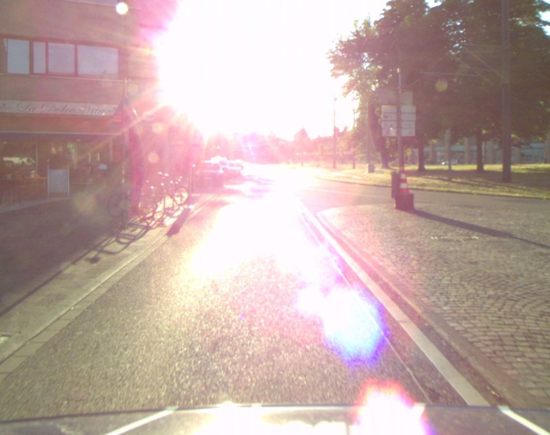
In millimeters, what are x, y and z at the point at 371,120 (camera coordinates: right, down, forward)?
(9549, -9665, 46925)

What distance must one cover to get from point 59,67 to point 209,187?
11737mm

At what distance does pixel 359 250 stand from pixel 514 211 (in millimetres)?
7418

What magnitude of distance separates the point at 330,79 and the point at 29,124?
35513 mm

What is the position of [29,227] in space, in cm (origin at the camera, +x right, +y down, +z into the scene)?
(-570, 20, 1110)

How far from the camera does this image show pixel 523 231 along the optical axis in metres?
10.1

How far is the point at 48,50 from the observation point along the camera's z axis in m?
23.1

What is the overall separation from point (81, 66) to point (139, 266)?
20138 mm

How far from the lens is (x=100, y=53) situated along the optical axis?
24.5 m

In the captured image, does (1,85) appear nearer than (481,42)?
Yes

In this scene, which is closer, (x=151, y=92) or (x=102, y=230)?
(x=102, y=230)

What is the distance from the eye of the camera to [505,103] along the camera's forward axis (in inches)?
971

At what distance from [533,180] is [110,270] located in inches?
944

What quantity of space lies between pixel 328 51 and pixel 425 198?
35.1 m

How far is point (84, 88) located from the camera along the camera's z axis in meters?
23.6

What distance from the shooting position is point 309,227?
11.6 meters

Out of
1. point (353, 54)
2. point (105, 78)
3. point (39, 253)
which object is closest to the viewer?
point (39, 253)

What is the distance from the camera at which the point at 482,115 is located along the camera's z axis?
31337mm

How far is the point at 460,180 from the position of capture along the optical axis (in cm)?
2777

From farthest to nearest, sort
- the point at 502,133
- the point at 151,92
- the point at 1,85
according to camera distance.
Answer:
the point at 151,92 → the point at 502,133 → the point at 1,85

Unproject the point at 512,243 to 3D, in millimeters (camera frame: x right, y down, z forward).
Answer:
(4155, 417, 8697)

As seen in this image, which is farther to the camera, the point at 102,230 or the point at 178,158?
the point at 178,158

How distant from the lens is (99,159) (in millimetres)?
30115
